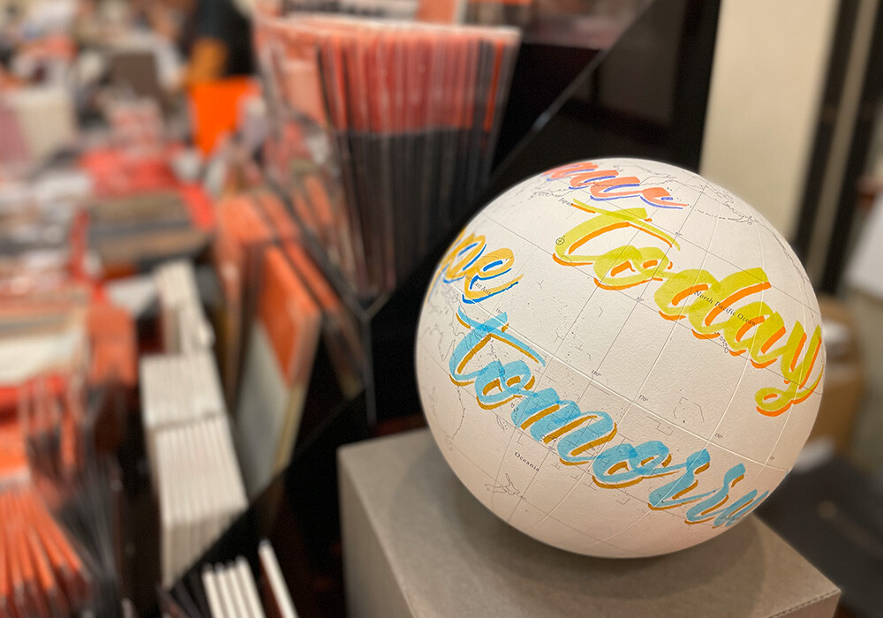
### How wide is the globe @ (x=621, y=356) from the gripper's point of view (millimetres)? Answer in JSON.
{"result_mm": 255}

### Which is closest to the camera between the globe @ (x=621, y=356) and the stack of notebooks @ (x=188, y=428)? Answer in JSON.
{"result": "globe"}

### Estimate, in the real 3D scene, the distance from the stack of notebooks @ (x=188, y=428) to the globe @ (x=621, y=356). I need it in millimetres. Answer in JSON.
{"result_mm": 603}

